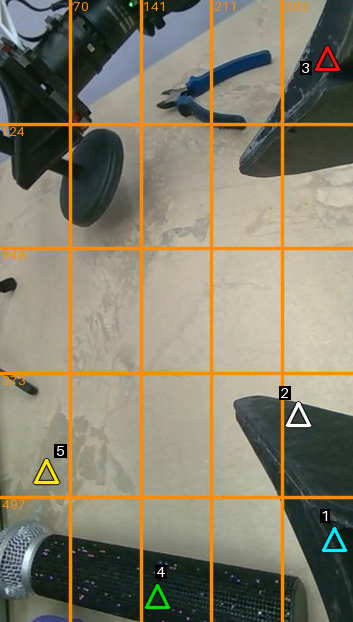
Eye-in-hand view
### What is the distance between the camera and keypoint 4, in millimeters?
approx. 304 millimeters

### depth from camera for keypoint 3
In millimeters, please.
approx. 74 millimeters

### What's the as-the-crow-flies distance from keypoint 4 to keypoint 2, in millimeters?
approx. 229 millimeters

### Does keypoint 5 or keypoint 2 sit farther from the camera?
keypoint 5

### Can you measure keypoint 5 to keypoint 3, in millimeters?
approx. 427 millimeters

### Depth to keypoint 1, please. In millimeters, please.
approx. 77 millimeters

